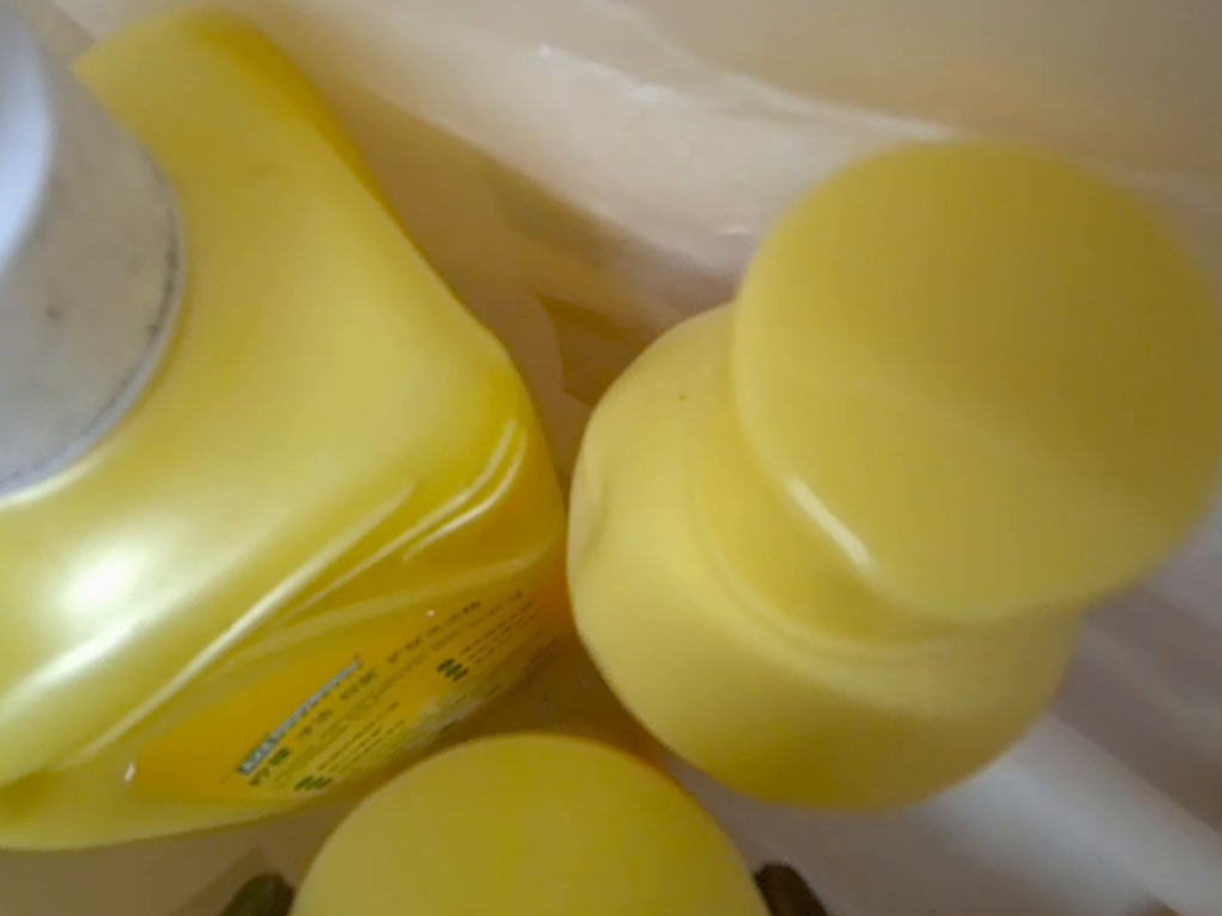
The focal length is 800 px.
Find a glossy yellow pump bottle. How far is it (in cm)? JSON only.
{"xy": [909, 452], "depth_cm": 4.4}
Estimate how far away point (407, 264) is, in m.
0.08
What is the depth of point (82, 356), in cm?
6.0
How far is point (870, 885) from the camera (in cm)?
24.5
